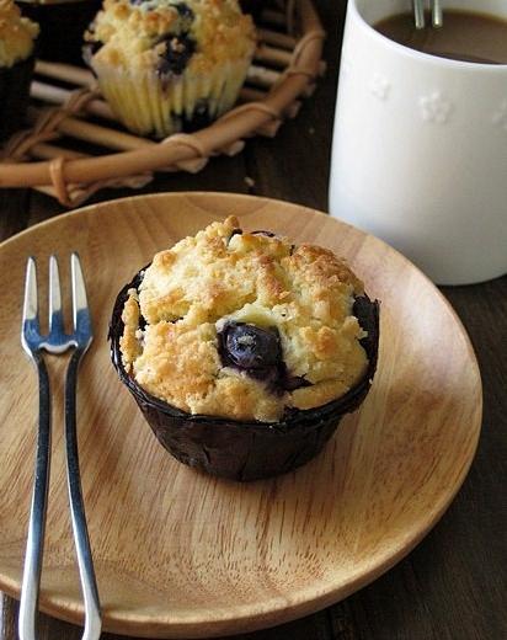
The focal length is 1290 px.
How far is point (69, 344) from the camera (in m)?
0.401
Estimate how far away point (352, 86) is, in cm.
42.6
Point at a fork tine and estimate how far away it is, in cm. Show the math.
Pixel: (30, 309)
Endpoints: (30, 356), (31, 257)
Apparent size = sqrt((31 - 30)^2 + (356 - 257)^2) = 99 px
Physical size: about 3.1 cm
Depth = focal length * physical size / apparent size = 1290 * 3.1 / 99 = 40.4 cm
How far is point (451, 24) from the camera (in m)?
0.437
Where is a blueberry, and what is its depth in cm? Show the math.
Pixel: (251, 346)
Endpoints: (222, 337), (281, 355)
Apparent size = sqrt((281 - 222)^2 + (355 - 337)^2) = 62 px
Physical size: about 1.6 cm
Depth = focal length * physical size / apparent size = 1290 * 1.6 / 62 = 33.3 cm
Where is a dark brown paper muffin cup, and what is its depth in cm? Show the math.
Pixel: (243, 436)
Endpoints: (149, 424), (363, 399)
Apparent size = sqrt((363 - 149)^2 + (424 - 399)^2) = 215 px
Physical size: about 5.8 cm
Depth = focal length * physical size / apparent size = 1290 * 5.8 / 215 = 34.8 cm
